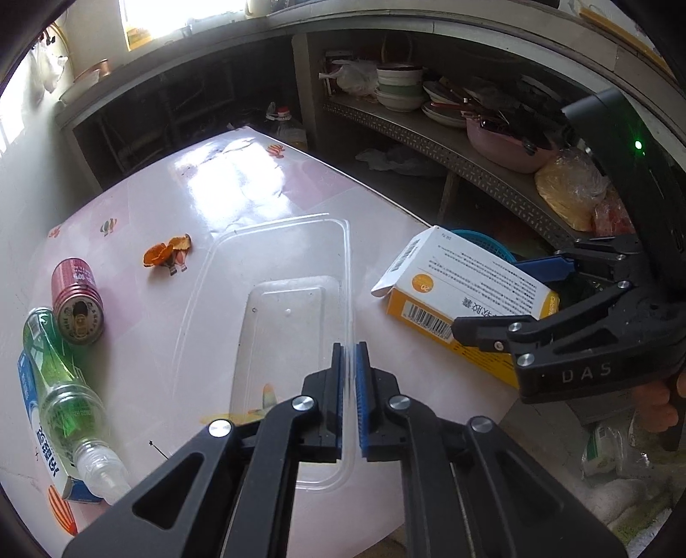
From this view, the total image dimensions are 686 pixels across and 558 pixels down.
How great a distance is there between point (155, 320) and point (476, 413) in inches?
10.34

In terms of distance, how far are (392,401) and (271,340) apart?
12.3 cm

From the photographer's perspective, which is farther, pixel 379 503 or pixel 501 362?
pixel 501 362

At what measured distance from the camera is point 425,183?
3.394ft

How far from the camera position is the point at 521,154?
1.423 feet

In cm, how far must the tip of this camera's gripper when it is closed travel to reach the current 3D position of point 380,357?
4.6

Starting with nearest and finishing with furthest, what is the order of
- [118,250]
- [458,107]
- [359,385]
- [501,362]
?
[359,385]
[501,362]
[118,250]
[458,107]

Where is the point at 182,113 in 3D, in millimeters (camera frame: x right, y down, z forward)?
(-816, -889, 930)

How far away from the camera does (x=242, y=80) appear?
95.3 centimetres

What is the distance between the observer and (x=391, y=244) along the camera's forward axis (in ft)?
0.737

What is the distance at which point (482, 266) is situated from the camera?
6.09 inches

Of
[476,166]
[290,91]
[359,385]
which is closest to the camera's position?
[359,385]

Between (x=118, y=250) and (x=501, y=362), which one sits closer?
(x=501, y=362)

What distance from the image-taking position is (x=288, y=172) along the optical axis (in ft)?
0.986

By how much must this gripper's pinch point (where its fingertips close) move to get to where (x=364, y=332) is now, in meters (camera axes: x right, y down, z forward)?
(0.015, -0.004, 0.047)

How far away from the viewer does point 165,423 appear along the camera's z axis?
0.140 metres

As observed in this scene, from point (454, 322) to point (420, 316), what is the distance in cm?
2.8

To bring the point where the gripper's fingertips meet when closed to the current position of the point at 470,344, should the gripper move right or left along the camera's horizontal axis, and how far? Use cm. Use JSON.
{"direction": "right", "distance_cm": 6.9}

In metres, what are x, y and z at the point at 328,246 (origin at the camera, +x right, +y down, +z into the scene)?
(-0.013, -0.036, 0.226)

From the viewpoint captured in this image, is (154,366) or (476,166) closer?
(154,366)

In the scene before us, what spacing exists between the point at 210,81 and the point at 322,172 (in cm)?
122.3

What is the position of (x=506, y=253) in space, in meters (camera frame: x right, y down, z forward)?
(0.397, -0.086, 0.545)

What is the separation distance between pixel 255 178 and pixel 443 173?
0.986m

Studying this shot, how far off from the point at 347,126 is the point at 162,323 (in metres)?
1.117

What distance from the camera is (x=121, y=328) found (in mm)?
184

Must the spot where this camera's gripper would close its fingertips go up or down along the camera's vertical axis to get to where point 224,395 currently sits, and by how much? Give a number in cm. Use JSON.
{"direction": "down", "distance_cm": 3.8}

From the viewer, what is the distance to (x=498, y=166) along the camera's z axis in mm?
505
